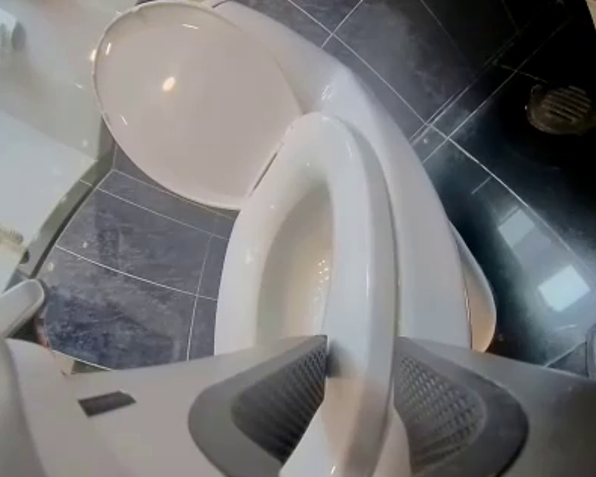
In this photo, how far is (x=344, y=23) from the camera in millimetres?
420

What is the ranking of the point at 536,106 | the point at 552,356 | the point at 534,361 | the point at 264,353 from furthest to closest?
the point at 536,106, the point at 534,361, the point at 552,356, the point at 264,353

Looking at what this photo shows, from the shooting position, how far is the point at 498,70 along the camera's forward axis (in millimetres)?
396

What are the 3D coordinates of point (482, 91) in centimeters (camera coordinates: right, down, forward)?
(51.4, -43.8, 44.2)

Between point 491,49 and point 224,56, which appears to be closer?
point 224,56

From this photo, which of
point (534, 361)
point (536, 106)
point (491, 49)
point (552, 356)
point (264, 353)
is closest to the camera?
point (264, 353)

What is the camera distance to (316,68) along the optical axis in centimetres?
35.1

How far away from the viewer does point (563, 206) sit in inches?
9.15

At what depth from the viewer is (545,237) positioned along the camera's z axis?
10.13 inches

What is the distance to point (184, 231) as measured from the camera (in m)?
0.750

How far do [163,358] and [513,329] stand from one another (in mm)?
739

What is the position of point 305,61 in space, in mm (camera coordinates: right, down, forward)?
(-2, -311, 341)

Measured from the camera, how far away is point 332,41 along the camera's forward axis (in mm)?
456

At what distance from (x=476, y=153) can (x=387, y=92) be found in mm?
309

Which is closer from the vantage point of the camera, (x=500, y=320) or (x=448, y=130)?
(x=500, y=320)

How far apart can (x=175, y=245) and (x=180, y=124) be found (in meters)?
0.405

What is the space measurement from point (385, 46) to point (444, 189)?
1.383ft

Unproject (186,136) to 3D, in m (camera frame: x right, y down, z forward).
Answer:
(-0.224, -0.191, 0.419)

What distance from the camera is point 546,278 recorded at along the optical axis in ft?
0.796

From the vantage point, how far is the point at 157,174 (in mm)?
473

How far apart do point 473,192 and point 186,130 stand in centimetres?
63.3

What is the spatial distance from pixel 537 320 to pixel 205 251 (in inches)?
34.15

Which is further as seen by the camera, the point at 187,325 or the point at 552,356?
the point at 187,325
